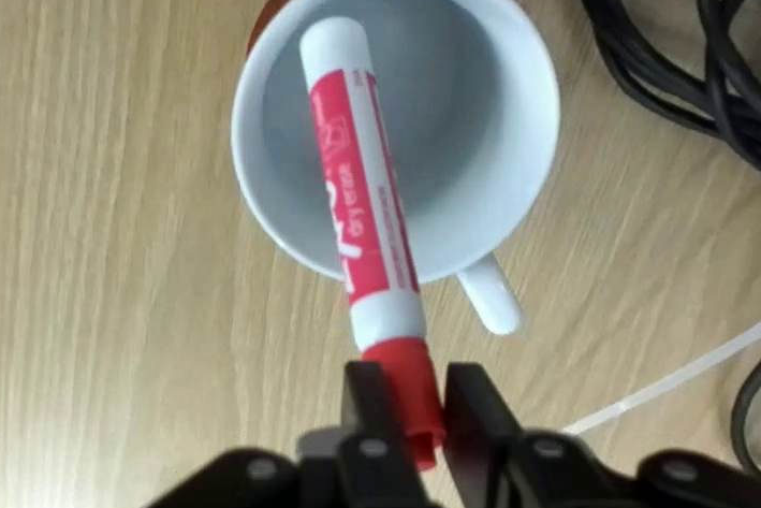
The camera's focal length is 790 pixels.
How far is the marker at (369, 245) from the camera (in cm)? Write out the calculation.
True size ≈ 1.7 cm
Edges: (339, 251), (408, 238)
Apparent size = √((408 − 339)² + (251 − 238)²) = 70 px
Depth = focal length × true size ÷ apparent size = 790 × 1.7 ÷ 70 = 19.2 cm
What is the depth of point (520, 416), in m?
0.379
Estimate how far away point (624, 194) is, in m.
0.326
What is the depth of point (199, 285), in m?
0.351
